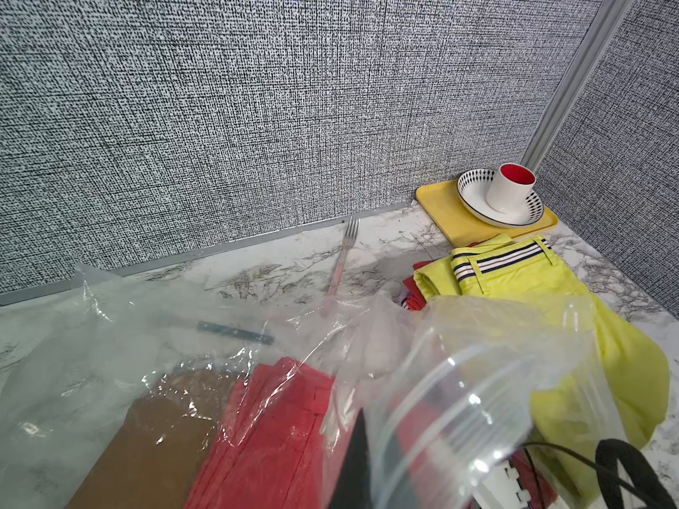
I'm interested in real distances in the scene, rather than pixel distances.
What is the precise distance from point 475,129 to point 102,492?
793 mm

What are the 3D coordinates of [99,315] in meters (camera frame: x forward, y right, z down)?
(0.452, -0.348, 0.084)

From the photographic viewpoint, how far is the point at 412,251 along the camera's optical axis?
0.562 m

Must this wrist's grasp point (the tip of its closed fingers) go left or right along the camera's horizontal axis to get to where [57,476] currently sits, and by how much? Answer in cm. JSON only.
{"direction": "left", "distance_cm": 31.0}

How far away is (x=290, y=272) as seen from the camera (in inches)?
20.28

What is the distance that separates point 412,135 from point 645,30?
1.533ft

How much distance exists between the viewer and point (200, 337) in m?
0.432

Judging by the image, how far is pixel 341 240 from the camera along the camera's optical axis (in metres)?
0.571

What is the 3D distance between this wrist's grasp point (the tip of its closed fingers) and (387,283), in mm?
422

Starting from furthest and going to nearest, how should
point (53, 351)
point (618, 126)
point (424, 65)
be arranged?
1. point (618, 126)
2. point (424, 65)
3. point (53, 351)

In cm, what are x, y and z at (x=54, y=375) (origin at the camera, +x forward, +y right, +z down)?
(39.8, -36.0, 14.4)

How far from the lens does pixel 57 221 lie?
0.464m

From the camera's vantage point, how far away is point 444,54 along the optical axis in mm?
501

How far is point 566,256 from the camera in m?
0.560

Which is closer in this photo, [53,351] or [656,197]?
[53,351]

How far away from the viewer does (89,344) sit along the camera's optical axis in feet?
1.393

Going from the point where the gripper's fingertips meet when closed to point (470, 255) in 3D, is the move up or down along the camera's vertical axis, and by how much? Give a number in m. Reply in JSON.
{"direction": "up", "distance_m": 0.050}

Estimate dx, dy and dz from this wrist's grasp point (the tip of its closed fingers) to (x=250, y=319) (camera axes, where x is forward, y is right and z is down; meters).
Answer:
(0.360, -0.145, 0.043)

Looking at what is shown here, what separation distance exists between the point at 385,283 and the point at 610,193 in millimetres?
562

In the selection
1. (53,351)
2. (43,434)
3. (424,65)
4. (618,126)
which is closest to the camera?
(43,434)

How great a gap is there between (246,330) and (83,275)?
28.1 cm

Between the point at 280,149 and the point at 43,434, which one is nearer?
the point at 43,434

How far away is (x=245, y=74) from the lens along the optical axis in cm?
42.8

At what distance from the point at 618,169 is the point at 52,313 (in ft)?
3.466

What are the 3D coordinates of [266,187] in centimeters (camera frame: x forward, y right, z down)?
(54.8, -13.3, -11.6)

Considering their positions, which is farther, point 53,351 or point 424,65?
point 424,65

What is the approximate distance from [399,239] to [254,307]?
11.95 inches
